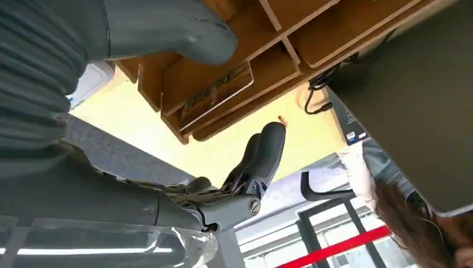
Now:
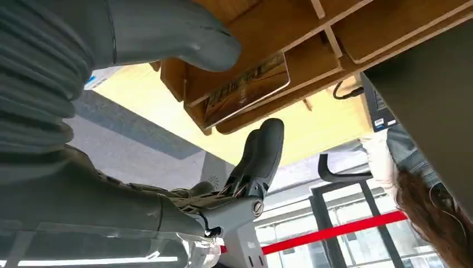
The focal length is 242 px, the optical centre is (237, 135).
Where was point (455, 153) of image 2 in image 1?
[409, 147]
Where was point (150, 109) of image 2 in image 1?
[130, 131]
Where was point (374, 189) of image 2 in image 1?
[359, 209]
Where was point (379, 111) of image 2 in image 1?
[349, 125]
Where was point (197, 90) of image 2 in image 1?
[173, 100]
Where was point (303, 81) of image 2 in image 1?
[268, 86]
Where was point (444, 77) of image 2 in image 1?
[395, 86]
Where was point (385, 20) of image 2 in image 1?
[332, 32]
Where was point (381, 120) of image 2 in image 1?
[353, 133]
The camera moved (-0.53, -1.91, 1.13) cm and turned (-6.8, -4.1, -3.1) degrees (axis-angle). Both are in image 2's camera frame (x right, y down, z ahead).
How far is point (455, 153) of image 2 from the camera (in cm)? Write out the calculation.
Same point in image 1: (409, 147)
Lens distortion: small
Without the rotation = (409, 147) rotated by (6.8, 4.1, 3.1) degrees = (436, 128)
Disparity in y = 128 − 153 = -25 px
Pixels from centre = 128 − 135 = -7 px
Depth = (focal length × move down − pixels from centre × move ahead) / disparity = (242 × (-1.91) − (-7) × 1.13) / (-25) = (-462.22 − (-7.91)) / (-25) = -454.31 / (-25) = 18.2 cm
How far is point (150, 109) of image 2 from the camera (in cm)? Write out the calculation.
Same point in image 1: (130, 131)
Lens distortion: small
Without the rotation = (130, 131) rotated by (6.8, 4.1, 3.1) degrees = (150, 97)
Disparity in y = 97 − 109 = -12 px
Pixels from centre = 97 − 135 = -38 px
Depth = (focal length × move down − pixels from centre × move ahead) / disparity = (242 × (-1.91) − (-38) × 1.13) / (-12) = (-462.22 − (-42.94)) / (-12) = -419.28 / (-12) = 34.9 cm
